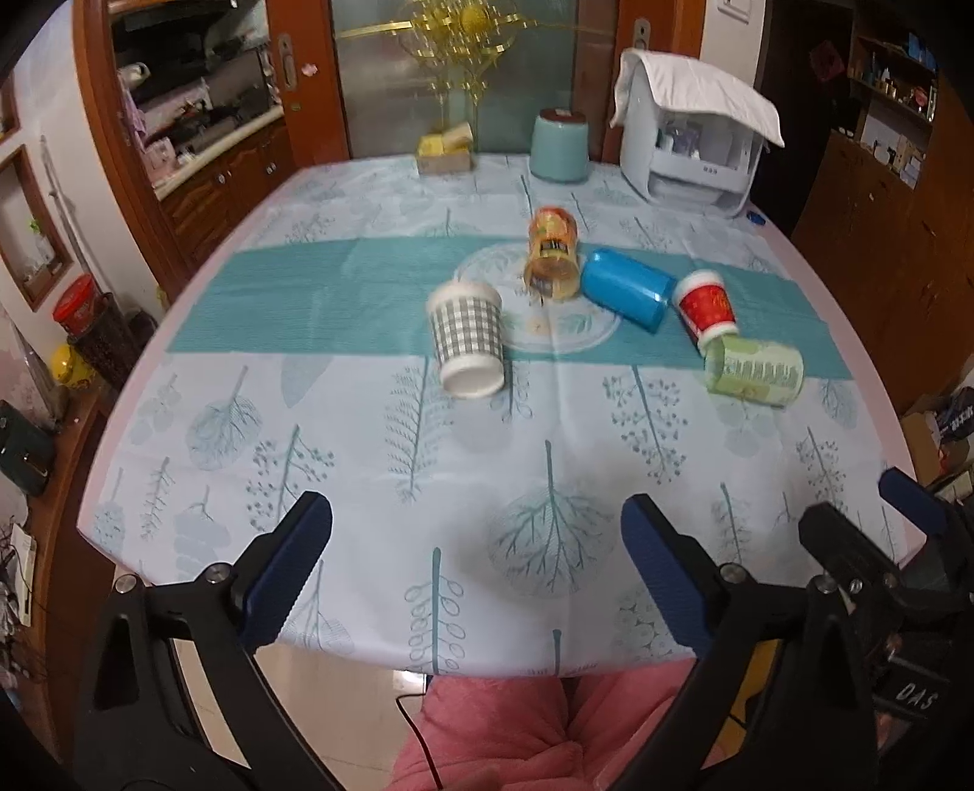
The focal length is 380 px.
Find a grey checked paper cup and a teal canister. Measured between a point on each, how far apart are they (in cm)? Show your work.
Grey checked paper cup: pixel (467, 338), depth ≈ 31.9 cm
Teal canister: pixel (559, 149), depth ≈ 59.9 cm
Offset in the image plane ≈ 43.9 cm
Depth offset = 59.9 − 31.9 = 28.0 cm
Distance = √(offset in the image plane² + depth offset²) = √(43.9² + 28.0²) = 52.1 cm
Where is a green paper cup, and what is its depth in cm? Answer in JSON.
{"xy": [755, 370], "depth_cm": 30.6}
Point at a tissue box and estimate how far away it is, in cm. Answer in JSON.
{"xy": [445, 152], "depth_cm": 64.4}
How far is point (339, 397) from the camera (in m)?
0.35
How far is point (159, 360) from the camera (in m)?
0.39
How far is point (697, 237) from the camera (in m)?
0.56
